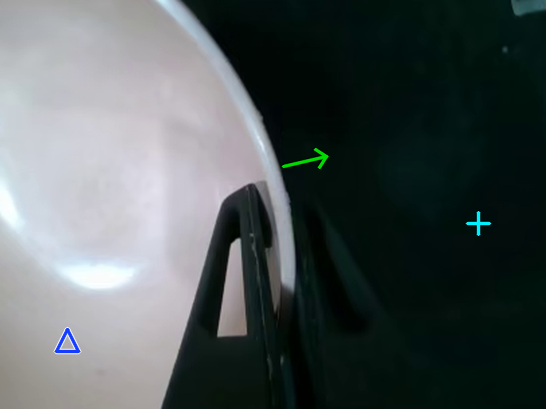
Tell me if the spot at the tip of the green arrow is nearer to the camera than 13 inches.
yes
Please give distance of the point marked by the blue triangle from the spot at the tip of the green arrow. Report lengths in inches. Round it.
approximately 4 inches
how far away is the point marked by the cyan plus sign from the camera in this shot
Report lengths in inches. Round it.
approximately 7 inches
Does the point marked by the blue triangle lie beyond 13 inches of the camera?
no
